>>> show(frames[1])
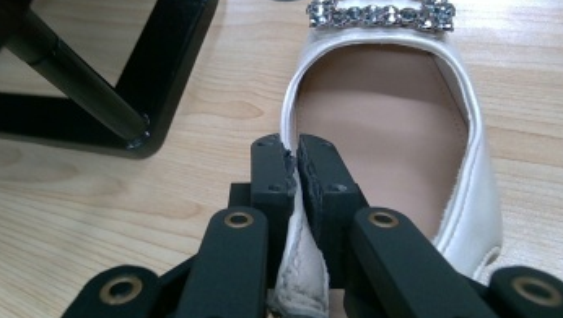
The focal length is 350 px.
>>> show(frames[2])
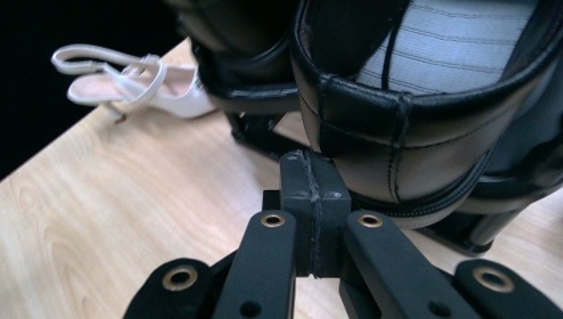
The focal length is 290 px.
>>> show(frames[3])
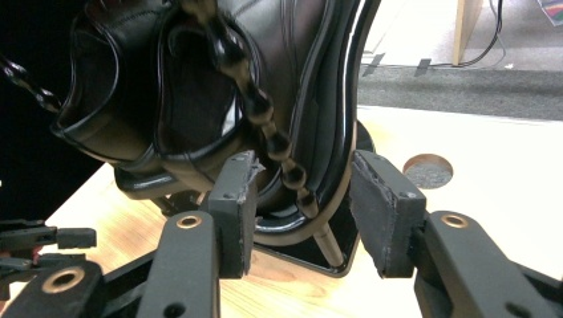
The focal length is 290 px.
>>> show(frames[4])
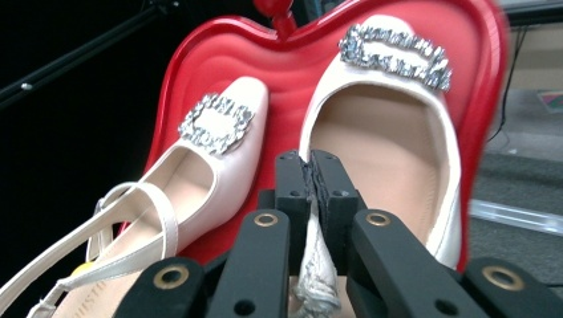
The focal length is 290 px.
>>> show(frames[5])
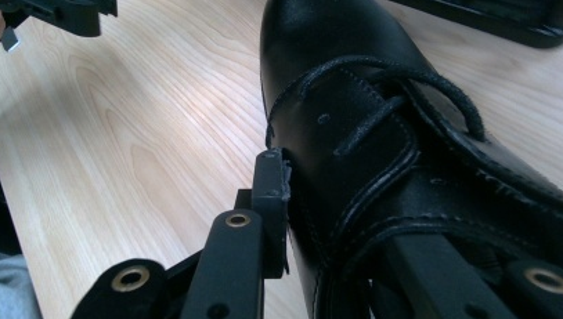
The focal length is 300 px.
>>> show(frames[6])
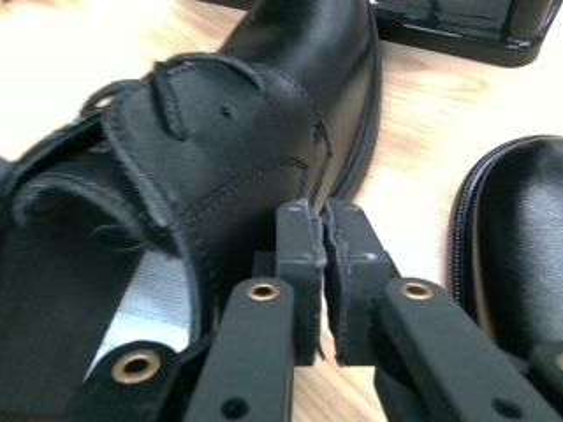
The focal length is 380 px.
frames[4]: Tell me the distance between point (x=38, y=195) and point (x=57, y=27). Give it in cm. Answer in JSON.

{"estimate_cm": 52.4}

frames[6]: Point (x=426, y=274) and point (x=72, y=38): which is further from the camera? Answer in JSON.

{"estimate": "point (x=72, y=38)"}

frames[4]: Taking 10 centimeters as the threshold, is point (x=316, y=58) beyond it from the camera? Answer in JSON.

{"estimate": true}

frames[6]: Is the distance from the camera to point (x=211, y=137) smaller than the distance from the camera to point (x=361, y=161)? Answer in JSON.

{"estimate": true}

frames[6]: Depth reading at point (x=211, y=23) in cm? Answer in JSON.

{"estimate_cm": 27.4}

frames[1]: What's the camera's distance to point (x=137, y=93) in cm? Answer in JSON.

{"estimate_cm": 19.4}

